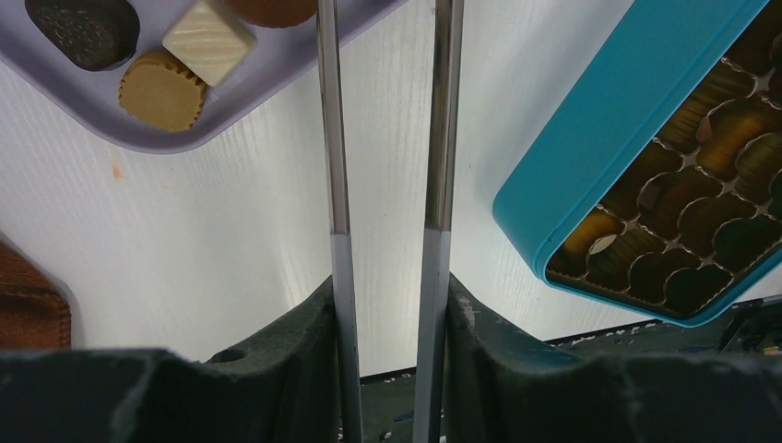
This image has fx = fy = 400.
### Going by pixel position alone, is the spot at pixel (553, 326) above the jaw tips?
No.

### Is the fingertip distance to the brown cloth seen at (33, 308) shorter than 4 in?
no

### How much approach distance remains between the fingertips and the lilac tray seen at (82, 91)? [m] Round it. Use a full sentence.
To be level with the lilac tray seen at (82, 91), the gripper must still advance 0.06 m.

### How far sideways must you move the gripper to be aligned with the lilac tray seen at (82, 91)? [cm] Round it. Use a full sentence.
Laterally, the lilac tray seen at (82, 91) lies away from the gripper tips by 13 cm to the left.

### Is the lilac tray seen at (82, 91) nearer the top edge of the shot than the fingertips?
Yes.

